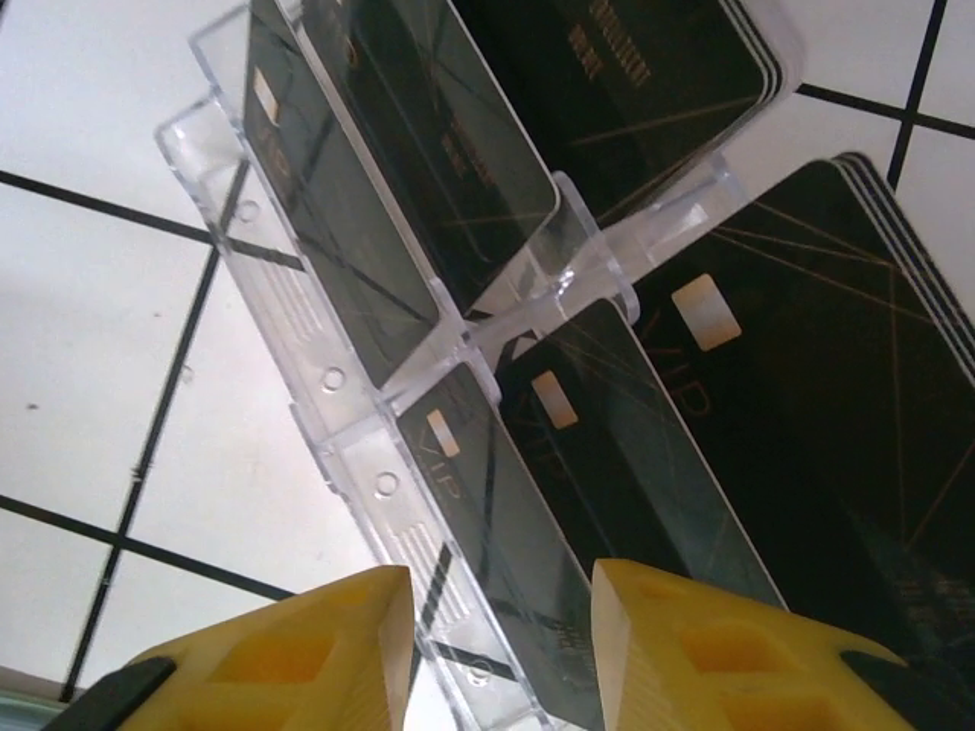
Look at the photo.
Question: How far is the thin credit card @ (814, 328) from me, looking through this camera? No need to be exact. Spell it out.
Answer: eight centimetres

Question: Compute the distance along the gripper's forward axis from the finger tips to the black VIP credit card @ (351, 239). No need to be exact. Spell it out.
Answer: seven centimetres

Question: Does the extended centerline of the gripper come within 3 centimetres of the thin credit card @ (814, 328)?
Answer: no

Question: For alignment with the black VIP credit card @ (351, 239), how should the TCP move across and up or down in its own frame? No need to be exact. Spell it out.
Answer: three centimetres to the left, then four centimetres up

